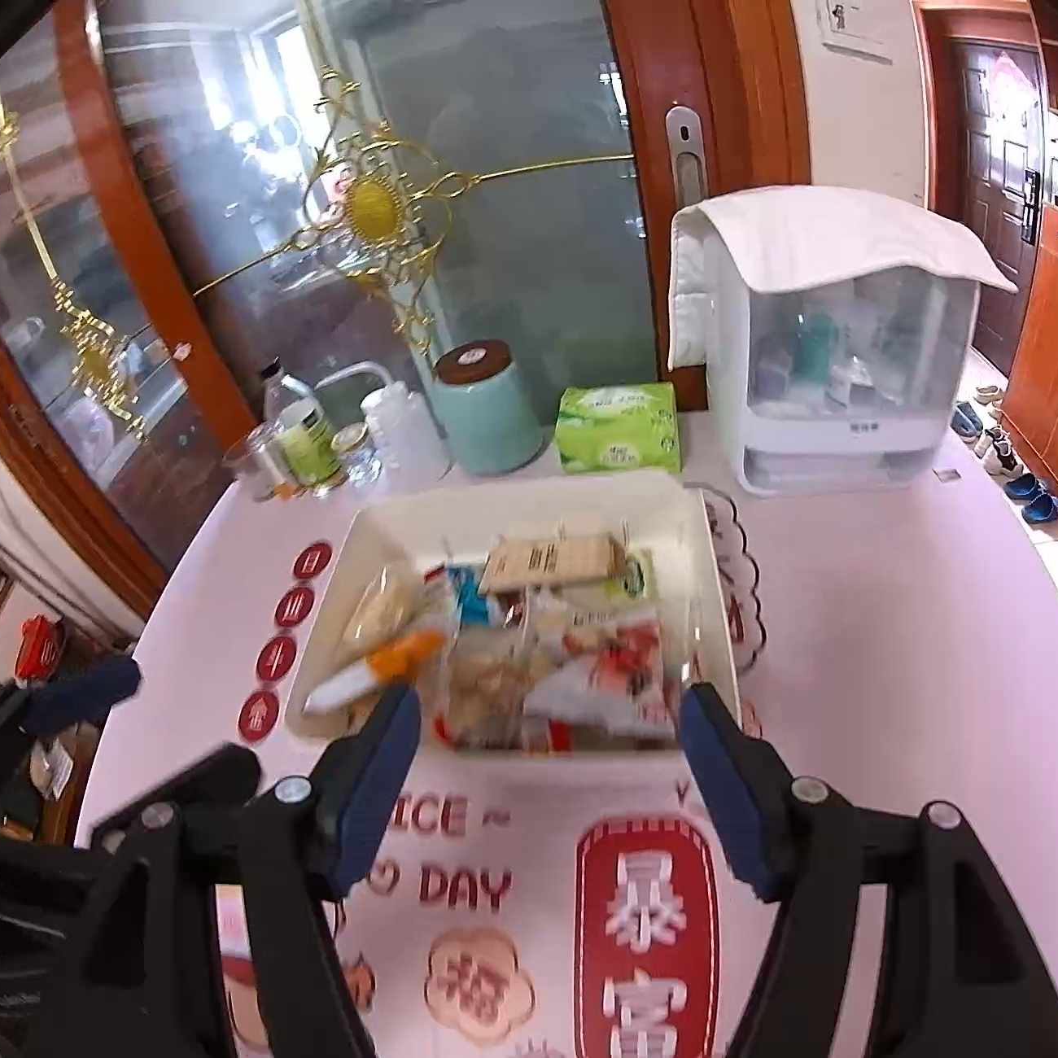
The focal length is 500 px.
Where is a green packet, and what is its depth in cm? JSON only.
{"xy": [613, 427], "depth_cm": 49.5}
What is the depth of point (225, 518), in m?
0.66
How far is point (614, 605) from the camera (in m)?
0.41
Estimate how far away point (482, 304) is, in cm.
53.4
